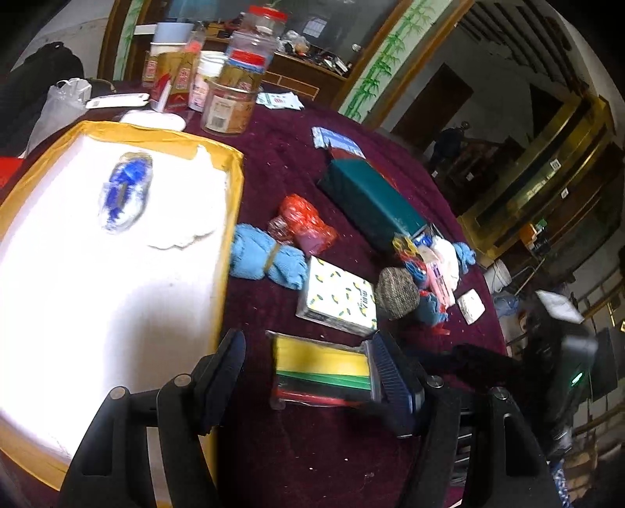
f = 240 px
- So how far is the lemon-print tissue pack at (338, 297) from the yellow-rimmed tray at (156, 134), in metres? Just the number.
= 0.26
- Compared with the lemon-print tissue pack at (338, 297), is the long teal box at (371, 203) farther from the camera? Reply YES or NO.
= YES
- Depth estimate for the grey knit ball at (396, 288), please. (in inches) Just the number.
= 8
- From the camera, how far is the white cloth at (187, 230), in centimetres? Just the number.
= 18
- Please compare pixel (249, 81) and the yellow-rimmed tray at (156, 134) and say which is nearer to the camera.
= yellow-rimmed tray at (156, 134)
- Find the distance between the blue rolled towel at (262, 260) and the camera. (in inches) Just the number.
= 7
